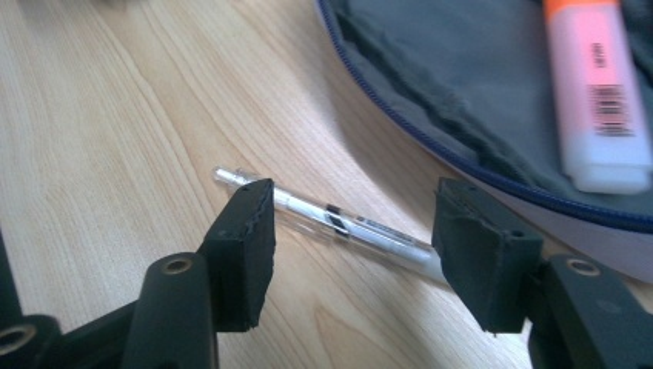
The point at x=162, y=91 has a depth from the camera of 18 centimetres.
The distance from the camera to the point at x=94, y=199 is 15 centimetres.
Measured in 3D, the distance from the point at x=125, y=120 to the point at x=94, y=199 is 4 centimetres.
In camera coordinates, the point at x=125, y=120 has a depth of 17 centimetres.
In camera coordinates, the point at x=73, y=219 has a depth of 15 centimetres.
